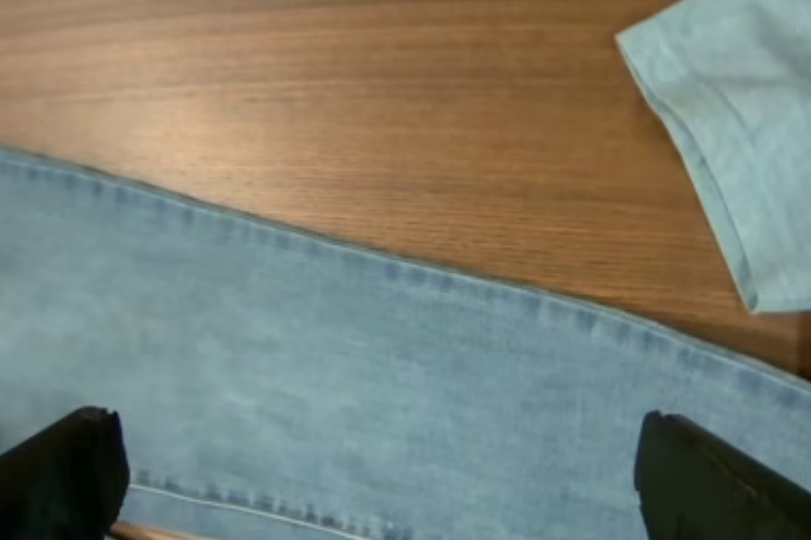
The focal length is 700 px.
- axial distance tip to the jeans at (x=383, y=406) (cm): 20.6
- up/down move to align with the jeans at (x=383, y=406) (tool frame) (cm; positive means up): -17.8
